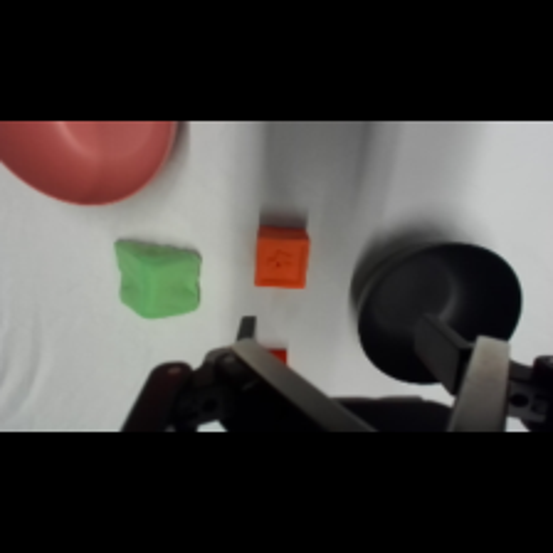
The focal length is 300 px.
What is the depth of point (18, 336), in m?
0.40
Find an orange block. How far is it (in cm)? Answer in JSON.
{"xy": [282, 255], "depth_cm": 31.3}
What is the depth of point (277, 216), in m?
0.35
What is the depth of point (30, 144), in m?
0.29
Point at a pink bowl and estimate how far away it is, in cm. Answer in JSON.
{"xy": [72, 161], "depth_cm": 30.7}
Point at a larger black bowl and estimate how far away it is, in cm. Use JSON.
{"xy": [470, 290], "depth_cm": 36.8}
